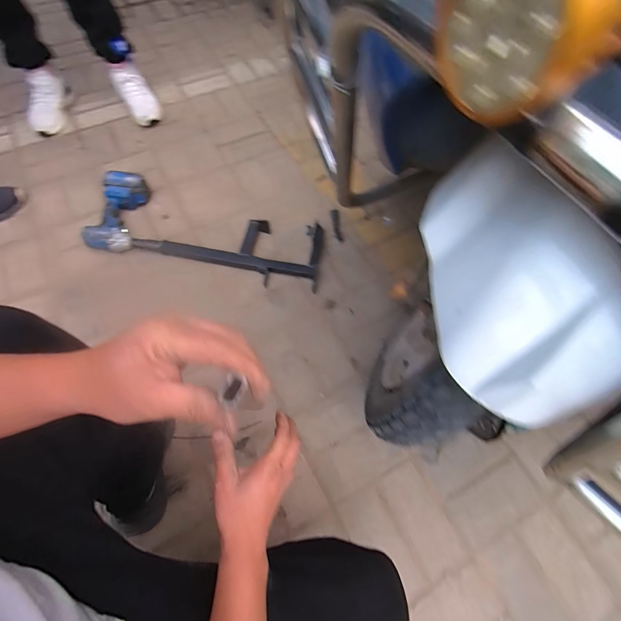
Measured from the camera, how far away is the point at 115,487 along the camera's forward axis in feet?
1.687

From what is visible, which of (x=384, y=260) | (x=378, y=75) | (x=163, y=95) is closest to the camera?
(x=378, y=75)

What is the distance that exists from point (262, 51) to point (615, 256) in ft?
5.032

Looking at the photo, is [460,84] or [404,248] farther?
[404,248]

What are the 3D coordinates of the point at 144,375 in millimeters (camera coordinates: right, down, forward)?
(-103, 40, 205)

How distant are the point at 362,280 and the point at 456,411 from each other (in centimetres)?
53.6

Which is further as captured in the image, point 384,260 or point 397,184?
point 384,260

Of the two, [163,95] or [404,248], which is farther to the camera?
[163,95]

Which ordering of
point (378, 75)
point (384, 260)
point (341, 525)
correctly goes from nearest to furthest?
1. point (378, 75)
2. point (341, 525)
3. point (384, 260)

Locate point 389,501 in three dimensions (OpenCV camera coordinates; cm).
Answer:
(16.0, 38.6, 67.1)

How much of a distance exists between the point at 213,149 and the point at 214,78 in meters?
0.398

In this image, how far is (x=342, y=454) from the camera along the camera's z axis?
712 millimetres

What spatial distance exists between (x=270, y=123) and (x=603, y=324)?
1217mm

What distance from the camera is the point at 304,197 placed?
98.4 centimetres

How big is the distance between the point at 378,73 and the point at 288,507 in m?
0.747

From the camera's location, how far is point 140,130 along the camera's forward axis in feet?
3.715

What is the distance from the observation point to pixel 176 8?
1.533 m

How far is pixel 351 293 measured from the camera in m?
0.893

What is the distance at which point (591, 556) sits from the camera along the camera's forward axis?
0.635 metres

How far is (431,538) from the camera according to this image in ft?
2.114

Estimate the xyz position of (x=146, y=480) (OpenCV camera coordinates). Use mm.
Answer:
(-265, 275, 534)

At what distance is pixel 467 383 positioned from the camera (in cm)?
33.3

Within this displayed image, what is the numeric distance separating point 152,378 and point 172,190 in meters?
0.971
